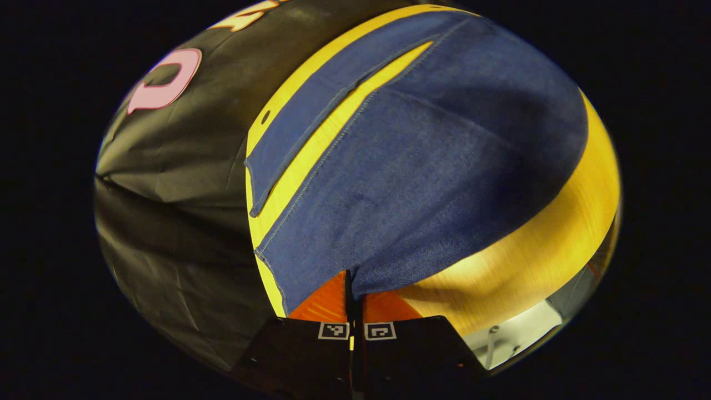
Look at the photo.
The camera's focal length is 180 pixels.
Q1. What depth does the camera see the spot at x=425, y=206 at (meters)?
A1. 0.121m.

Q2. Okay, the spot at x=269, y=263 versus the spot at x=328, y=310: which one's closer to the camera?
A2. The spot at x=328, y=310.

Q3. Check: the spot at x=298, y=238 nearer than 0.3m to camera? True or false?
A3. True.

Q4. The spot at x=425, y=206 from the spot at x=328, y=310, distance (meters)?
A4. 0.100m.

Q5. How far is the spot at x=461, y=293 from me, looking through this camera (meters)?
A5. 0.098m.

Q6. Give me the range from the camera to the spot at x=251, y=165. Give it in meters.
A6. 0.390m.

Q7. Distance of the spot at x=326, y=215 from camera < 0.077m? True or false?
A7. False.

